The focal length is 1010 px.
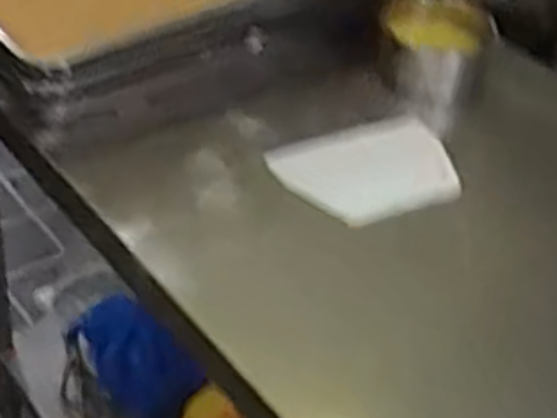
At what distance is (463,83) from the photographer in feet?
3.644

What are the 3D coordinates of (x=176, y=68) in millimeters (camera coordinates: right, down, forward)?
(-107, -147, 1063)

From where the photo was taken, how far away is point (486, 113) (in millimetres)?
1123

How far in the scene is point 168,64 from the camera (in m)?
1.069

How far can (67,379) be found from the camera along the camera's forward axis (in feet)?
4.566

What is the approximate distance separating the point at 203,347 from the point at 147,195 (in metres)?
0.198

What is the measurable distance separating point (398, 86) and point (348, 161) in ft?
0.556

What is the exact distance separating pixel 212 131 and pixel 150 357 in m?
0.384

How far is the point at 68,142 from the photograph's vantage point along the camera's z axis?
0.997 m

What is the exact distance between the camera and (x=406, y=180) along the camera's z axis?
988 millimetres

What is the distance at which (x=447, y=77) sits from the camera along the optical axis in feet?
3.603

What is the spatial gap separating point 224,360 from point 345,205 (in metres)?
0.242

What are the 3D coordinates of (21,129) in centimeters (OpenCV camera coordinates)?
(-25.7, -7.9, 101.2)

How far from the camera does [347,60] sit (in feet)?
3.635

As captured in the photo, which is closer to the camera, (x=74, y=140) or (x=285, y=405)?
(x=285, y=405)

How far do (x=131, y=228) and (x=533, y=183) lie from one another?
18.91 inches

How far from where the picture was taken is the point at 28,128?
1005mm

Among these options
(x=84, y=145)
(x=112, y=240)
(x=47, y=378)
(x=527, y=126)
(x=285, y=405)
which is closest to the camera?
(x=285, y=405)

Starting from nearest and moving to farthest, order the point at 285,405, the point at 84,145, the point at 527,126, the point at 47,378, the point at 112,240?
the point at 285,405, the point at 112,240, the point at 84,145, the point at 527,126, the point at 47,378

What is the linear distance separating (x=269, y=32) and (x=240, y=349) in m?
0.432

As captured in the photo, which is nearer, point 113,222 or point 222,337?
point 222,337

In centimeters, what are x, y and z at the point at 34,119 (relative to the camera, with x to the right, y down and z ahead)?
(-24.2, -8.8, 100.2)

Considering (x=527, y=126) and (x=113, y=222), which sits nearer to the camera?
(x=113, y=222)
